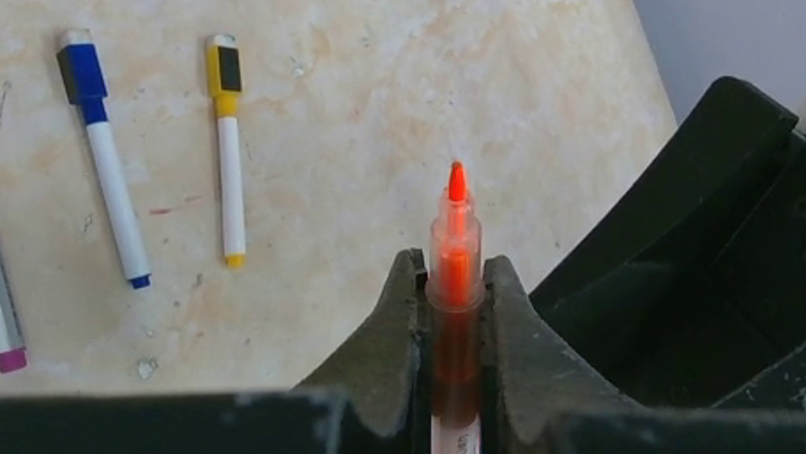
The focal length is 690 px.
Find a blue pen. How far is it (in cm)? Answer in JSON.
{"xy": [82, 71], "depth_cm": 28.0}
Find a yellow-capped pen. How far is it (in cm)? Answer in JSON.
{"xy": [223, 57], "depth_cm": 33.2}
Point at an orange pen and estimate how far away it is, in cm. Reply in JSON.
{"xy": [455, 288], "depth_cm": 11.3}
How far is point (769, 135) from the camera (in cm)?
16.9
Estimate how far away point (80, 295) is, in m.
0.28
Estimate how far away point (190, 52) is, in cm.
33.2
